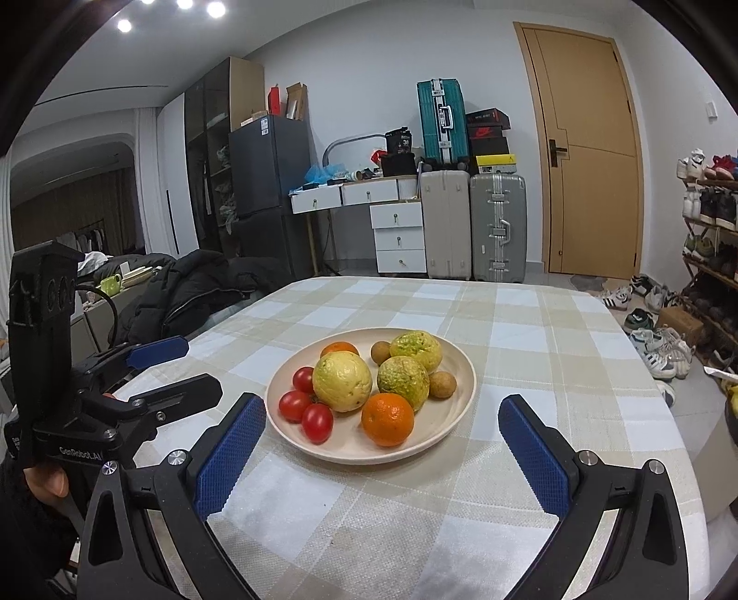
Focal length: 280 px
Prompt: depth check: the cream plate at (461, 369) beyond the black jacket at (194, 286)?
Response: No

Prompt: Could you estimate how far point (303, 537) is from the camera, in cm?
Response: Depth: 14.5 centimetres.

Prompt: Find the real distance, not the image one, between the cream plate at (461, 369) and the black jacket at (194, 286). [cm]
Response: Looks like 82.1 centimetres.

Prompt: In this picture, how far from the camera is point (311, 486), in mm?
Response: The camera is 187 millimetres from point (311, 486).

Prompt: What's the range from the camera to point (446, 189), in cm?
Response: Somewhere near 161.7 centimetres.

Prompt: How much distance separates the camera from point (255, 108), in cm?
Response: Maybe 202.0 centimetres.

